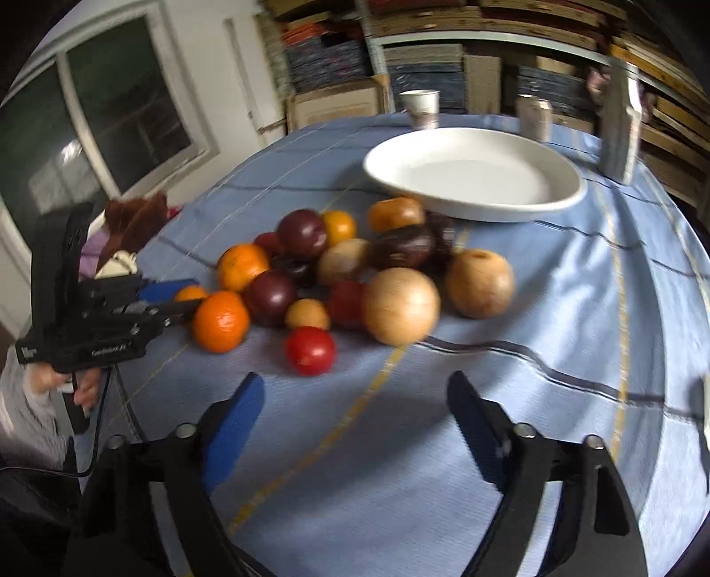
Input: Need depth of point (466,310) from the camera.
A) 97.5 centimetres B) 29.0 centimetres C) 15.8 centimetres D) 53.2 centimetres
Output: C
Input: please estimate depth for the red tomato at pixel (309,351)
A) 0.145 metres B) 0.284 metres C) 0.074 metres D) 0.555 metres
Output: A
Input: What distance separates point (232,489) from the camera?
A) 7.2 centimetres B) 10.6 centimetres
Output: B
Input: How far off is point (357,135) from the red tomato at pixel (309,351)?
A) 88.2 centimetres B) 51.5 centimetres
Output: B
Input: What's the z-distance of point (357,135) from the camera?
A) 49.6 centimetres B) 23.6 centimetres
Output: A
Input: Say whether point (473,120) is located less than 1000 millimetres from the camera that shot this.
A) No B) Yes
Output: B
